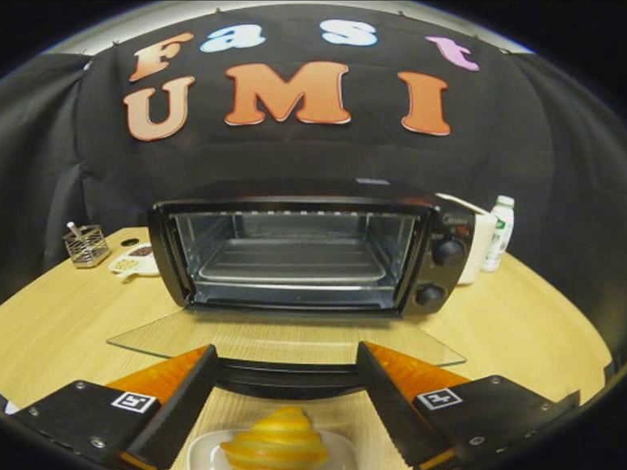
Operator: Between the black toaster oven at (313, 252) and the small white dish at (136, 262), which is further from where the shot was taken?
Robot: The small white dish
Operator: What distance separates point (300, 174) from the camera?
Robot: 81.5 centimetres
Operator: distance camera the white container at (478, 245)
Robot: 35.1 centimetres
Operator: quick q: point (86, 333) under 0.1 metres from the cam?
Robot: Nope
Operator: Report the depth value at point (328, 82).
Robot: 68.8 centimetres
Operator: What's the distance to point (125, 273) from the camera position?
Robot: 40.1 centimetres
